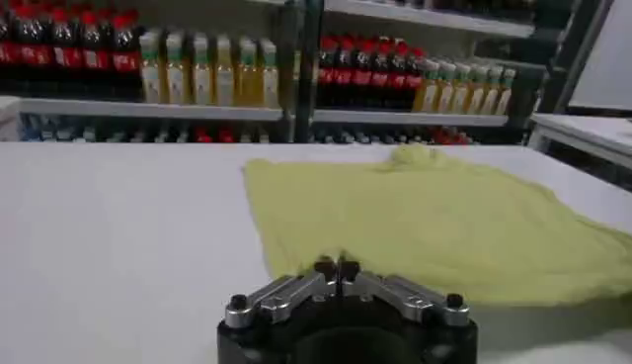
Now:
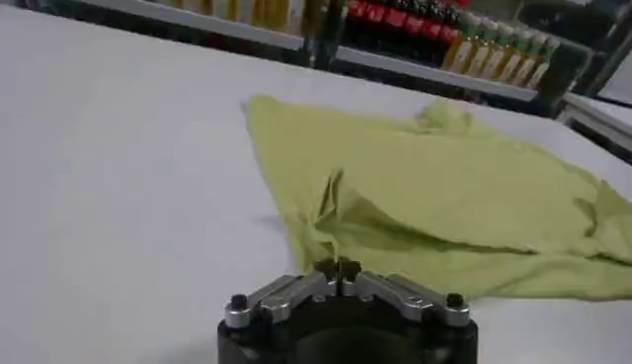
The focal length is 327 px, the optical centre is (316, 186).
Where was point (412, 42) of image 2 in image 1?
[381, 94]
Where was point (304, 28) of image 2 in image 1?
[280, 100]
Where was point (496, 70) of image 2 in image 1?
[463, 105]
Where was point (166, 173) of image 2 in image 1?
[166, 276]
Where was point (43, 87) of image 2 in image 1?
[55, 214]
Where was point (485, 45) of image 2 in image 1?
[448, 84]
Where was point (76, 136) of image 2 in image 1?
[86, 256]
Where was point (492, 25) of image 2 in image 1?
[450, 67]
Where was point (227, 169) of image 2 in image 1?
[219, 261]
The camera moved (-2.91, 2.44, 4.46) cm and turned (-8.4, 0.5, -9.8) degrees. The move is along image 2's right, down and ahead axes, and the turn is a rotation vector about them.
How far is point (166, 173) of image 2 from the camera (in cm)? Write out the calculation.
Match in image 1: (166, 276)
Lens distortion: small
Corrected for the turn = (166, 276) rotated by (8.4, -0.5, 9.8) degrees = (157, 200)
Parallax in y = 200 - 173 = 27 px
Pixels from centre = 200 - 186 = 14 px
Depth = (focal length * move down - pixels from centre * move ahead) / parallax = (327 * 2.44 - 14 * 4.46) / 27 = (797.88 - 62.44) / 27 = 735.44 / 27 = 27.2 cm
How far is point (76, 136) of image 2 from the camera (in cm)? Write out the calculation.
Match in image 1: (86, 256)
Lens distortion: small
Corrected for the turn = (86, 256) rotated by (8.4, -0.5, 9.8) degrees = (80, 168)
Parallax in y = 168 - 136 = 32 px
Pixels from centre = 168 - 186 = -18 px
Depth = (focal length * move down - pixels from centre * move ahead) / parallax = (327 * 2.44 - (-18) * 4.46) / 32 = (797.88 - (-80.28)) / 32 = 878.16 / 32 = 27.4 cm
